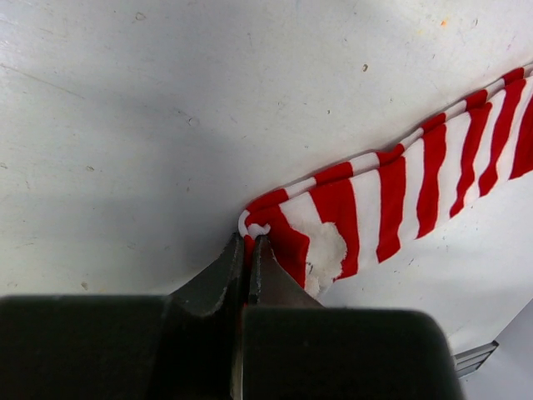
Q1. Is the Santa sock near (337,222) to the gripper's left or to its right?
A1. right

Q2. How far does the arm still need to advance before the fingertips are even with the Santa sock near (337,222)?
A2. 0.014 m

